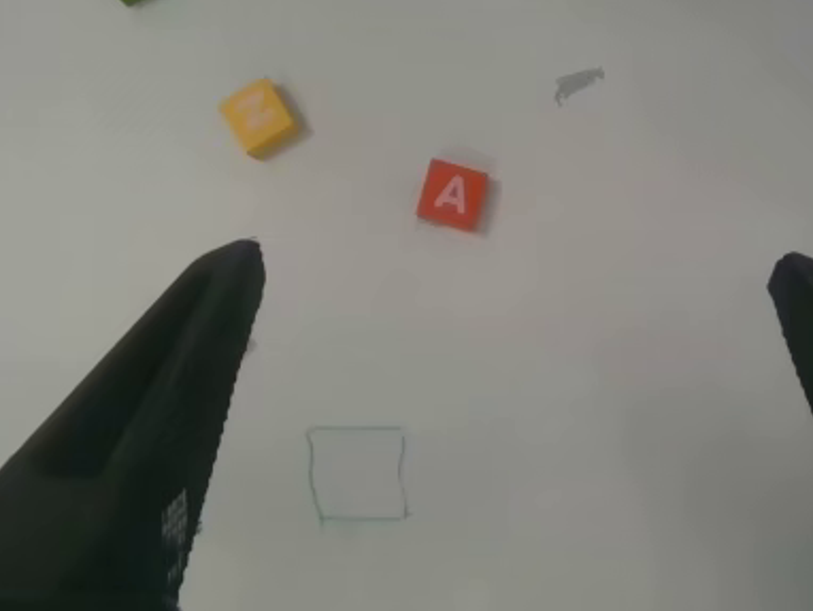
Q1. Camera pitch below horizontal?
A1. ~84°.

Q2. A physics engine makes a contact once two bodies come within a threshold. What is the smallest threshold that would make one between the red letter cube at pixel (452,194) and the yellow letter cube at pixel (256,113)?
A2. ~2.8 in.

